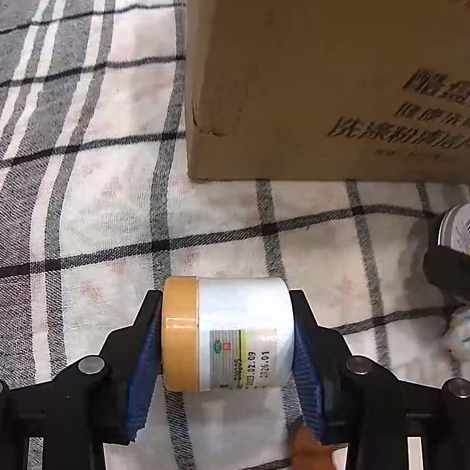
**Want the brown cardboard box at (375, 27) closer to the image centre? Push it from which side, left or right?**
right

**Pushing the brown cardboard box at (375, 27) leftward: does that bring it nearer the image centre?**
yes

